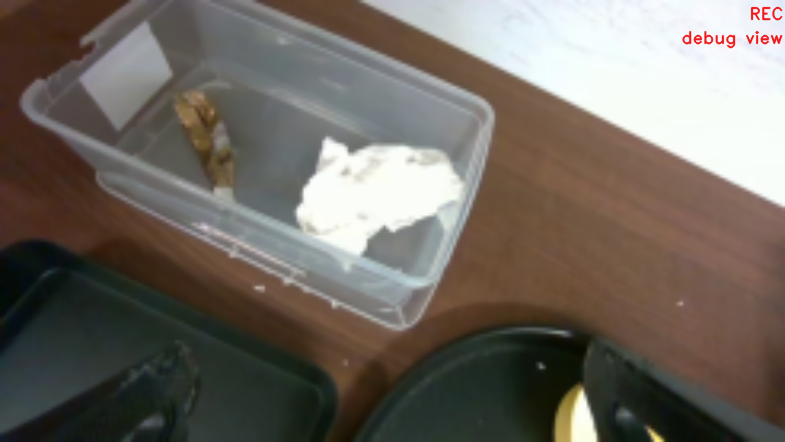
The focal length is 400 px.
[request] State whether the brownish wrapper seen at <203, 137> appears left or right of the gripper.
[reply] From what I can see, left.
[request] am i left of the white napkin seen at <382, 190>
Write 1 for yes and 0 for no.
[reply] 0
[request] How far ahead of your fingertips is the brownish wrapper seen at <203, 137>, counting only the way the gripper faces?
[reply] About 0.307m along the axis.
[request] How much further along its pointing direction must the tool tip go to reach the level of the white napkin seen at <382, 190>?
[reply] Looks like 0.256m.
